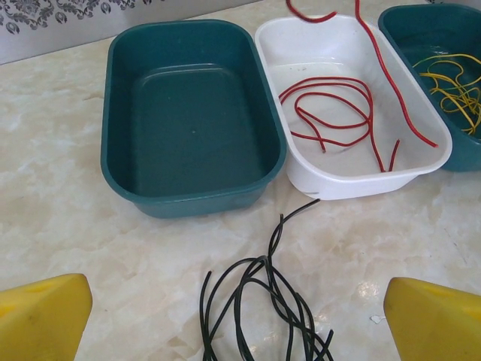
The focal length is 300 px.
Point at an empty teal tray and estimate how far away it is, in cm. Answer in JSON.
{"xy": [195, 199], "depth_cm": 23.9}
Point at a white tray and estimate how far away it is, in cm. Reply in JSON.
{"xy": [352, 183], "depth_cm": 25.6}
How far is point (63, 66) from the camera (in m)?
0.41
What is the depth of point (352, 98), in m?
0.39
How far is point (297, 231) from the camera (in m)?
0.30
